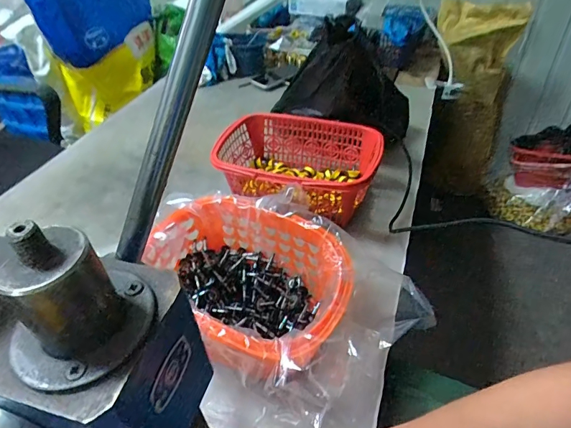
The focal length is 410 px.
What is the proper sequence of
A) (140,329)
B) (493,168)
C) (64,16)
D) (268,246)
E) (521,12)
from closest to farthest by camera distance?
(140,329) < (268,246) < (521,12) < (64,16) < (493,168)

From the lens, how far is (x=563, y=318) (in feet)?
4.053

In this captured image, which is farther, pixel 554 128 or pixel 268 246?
pixel 554 128

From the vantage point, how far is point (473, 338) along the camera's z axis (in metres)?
1.293

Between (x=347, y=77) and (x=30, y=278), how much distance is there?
2.392 ft

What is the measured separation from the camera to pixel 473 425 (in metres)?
0.314

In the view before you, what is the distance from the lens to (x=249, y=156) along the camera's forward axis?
2.668 feet

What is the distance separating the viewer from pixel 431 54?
45.32 inches

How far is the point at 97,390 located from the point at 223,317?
39.9 cm

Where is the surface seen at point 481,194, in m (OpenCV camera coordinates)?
(0.722, -0.070, 1.500)

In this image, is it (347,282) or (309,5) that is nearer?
(347,282)

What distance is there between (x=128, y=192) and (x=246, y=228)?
31.9 centimetres

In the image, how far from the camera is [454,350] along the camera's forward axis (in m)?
1.305

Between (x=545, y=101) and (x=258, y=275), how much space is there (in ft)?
3.875

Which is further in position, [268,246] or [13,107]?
[13,107]

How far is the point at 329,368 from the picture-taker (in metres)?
0.402

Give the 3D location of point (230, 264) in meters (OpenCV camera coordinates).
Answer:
(-0.078, 0.073, 0.584)

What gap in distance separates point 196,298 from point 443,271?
0.982m

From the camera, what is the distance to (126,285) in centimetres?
17.4

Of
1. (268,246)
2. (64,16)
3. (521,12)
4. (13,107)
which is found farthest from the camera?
(13,107)

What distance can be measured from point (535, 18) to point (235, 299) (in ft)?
3.418

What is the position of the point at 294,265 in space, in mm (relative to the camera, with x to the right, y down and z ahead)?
(13, 72, 572)

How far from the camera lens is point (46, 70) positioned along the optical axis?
57.29 inches
